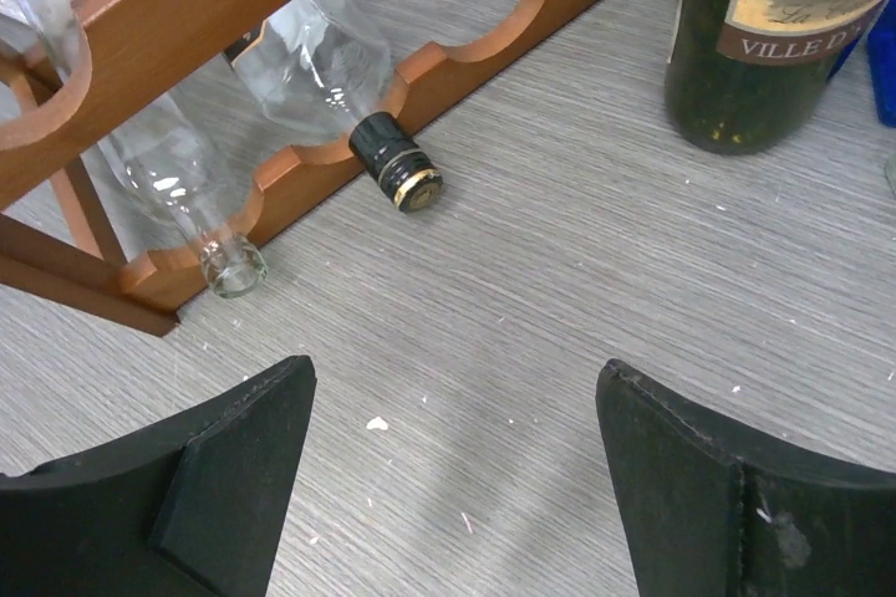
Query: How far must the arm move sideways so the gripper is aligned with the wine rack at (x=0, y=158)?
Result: 16.8 cm left
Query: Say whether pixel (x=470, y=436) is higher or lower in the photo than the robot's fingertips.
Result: lower
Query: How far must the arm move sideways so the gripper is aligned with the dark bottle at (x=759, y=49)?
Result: 11.8 cm right
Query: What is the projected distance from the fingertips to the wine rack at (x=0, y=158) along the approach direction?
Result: 8.7 cm
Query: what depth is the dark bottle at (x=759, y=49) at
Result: 20.5 cm
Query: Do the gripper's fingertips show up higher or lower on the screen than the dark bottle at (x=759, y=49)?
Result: lower
